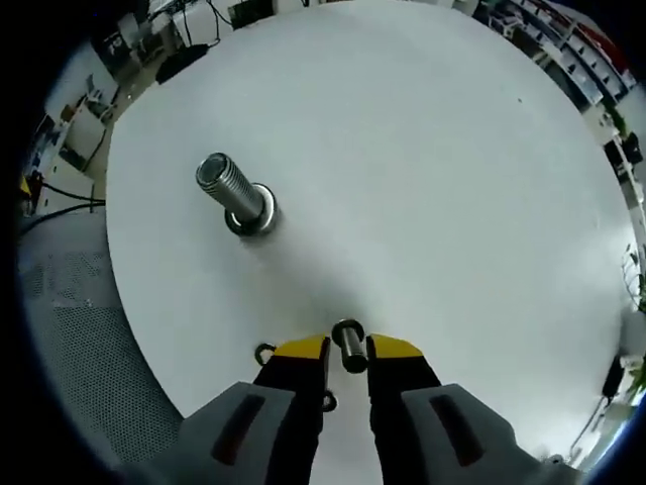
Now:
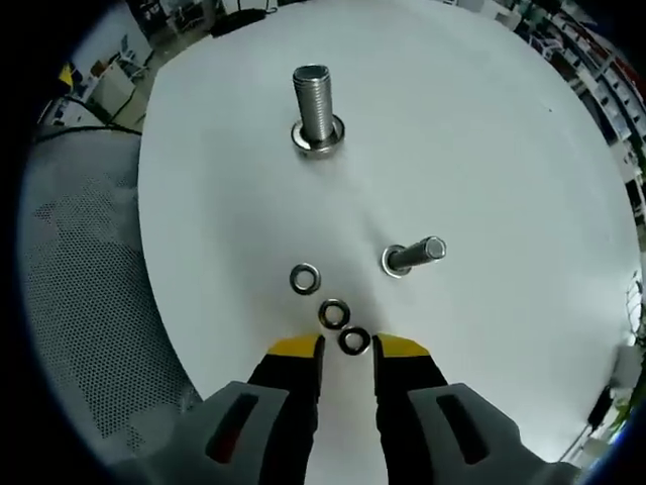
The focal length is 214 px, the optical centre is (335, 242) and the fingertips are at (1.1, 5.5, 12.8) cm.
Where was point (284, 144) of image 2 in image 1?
[222, 227]
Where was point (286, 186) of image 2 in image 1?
[233, 268]
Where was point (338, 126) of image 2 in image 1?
[269, 198]
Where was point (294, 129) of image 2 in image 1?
[227, 214]
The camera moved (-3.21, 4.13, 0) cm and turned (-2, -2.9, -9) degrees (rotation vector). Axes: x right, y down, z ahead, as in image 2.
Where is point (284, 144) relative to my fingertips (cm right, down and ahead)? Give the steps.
Match in image 1: (222, 227)
Lens distortion: too large to triangulate
Depth ≈ 15.0 cm
Right of the camera ≈ -4.0 cm
Down from the camera ≈ -7.6 cm
Offset = (right, down, depth) - fingertips = (-4.0, -7.6, 15.0) - (1.1, 5.5, 12.8) = (-5.1, -13.1, 2.2) cm
Would closing now pinch that exact spot? no
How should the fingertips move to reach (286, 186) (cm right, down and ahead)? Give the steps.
Match in image 1: (233, 268)
Lens distortion: small
Without the rotation = (233, 268) rotated by (2, 2.9, 9) degrees = (244, 245)
Shift in y = 245 - 186 = 59 px
Pixels from centre = 245 - 242 = 3 px
Depth = (focal length × move down - pixels from centre × move ahead) / shift = (214 × 4.13 - 3 × 0) / 59 = (883.82 - 0) / 59 = 883.82 / 59 = 15.0 cm
Right of the camera ≈ -3.6 cm
Down from the camera ≈ -4.1 cm
Offset = (right, down, depth) - fingertips = (-3.6, -4.1, 15.0) - (1.1, 5.5, 12.8) = (-4.7, -9.6, 2.2) cm
Would closing now pinch that exact spot? no
